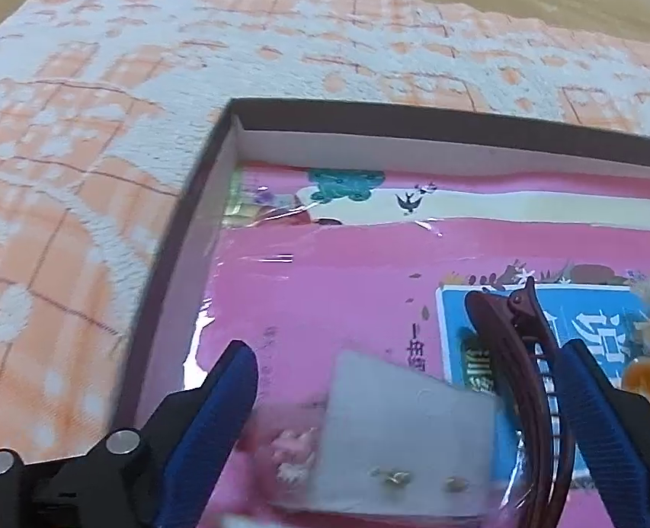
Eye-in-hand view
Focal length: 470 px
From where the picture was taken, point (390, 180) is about 23 cm away.
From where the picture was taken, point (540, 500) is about 11 cm away.
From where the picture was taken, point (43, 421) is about 14 cm away.
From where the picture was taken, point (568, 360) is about 10 cm away.
